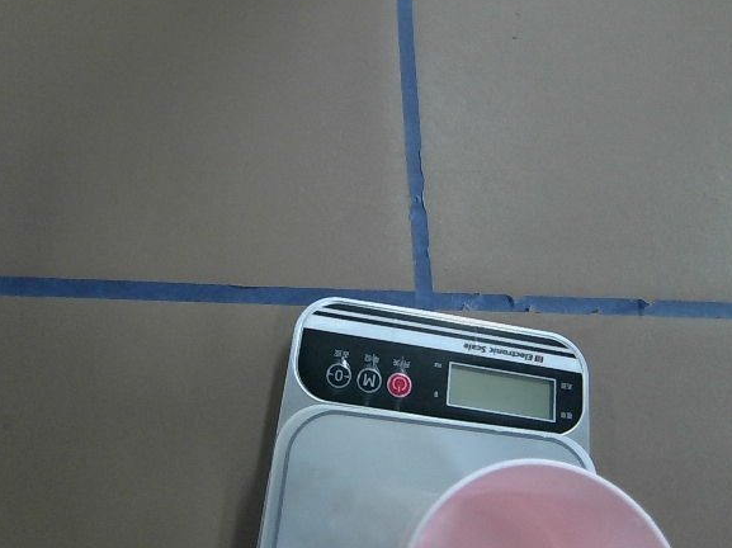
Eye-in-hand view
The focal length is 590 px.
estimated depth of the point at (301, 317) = 0.29 m
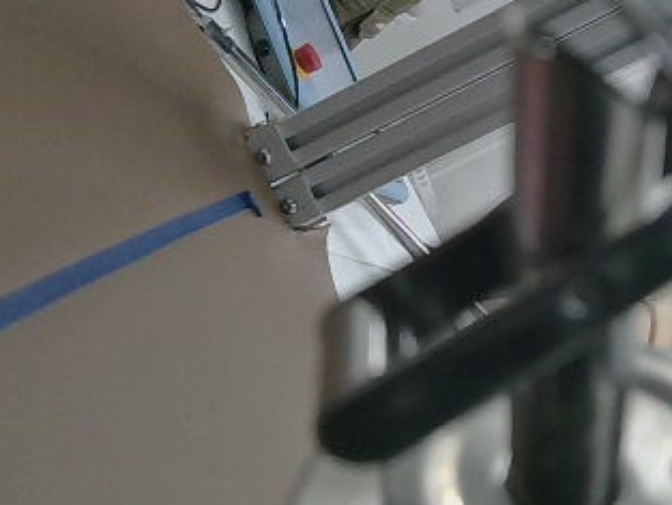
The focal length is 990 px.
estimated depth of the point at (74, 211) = 0.43 m
